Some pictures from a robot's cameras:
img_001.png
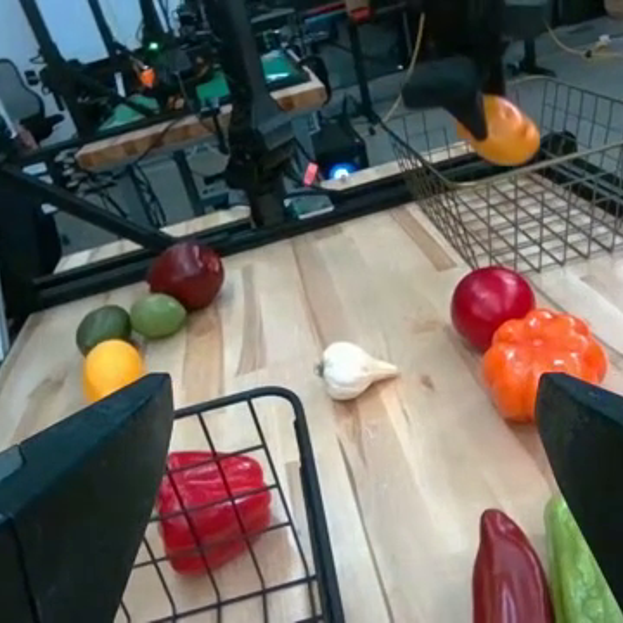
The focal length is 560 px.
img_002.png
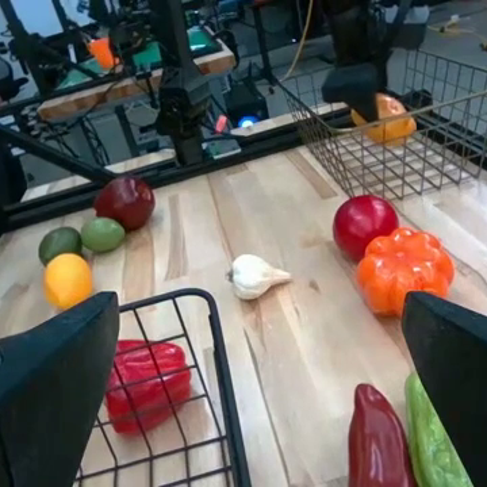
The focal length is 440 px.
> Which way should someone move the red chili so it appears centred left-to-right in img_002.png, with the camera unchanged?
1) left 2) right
1)
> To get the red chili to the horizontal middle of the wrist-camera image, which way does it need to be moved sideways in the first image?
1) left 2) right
1)
